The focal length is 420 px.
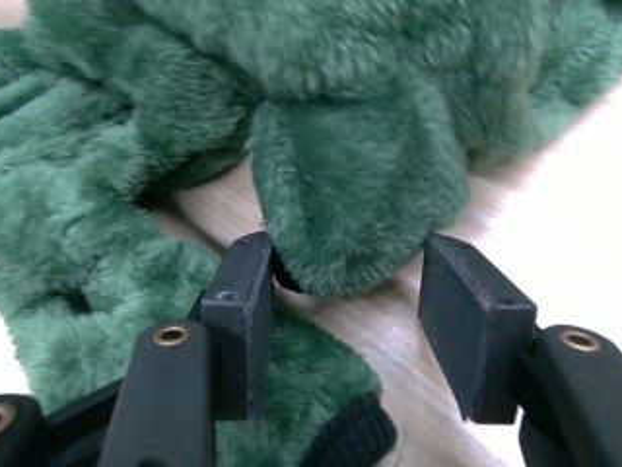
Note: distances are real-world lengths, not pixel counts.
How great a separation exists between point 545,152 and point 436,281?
0.08 meters

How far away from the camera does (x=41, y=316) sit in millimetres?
96

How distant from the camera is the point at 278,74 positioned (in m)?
0.08

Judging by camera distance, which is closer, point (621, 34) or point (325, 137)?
point (325, 137)

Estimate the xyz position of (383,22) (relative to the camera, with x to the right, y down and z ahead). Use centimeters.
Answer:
(1.5, -4.4, 8.8)

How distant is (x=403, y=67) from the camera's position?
0.08m

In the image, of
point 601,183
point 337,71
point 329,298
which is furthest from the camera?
point 601,183

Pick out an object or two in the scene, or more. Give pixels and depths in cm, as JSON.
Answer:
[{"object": "green cloth", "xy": [352, 185], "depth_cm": 8.4}]

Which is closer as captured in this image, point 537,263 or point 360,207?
point 360,207

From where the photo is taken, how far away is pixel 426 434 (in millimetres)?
101

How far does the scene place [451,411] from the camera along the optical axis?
0.337 ft

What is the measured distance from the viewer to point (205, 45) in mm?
98

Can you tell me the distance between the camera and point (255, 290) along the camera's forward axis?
7.0 centimetres

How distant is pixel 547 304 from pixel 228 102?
0.327ft

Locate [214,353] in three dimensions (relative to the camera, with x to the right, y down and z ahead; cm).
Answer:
(-1.4, 1.8, 6.2)

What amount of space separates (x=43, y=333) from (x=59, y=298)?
0.01 m

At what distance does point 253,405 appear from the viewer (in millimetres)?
68

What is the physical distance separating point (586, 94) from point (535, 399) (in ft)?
0.35
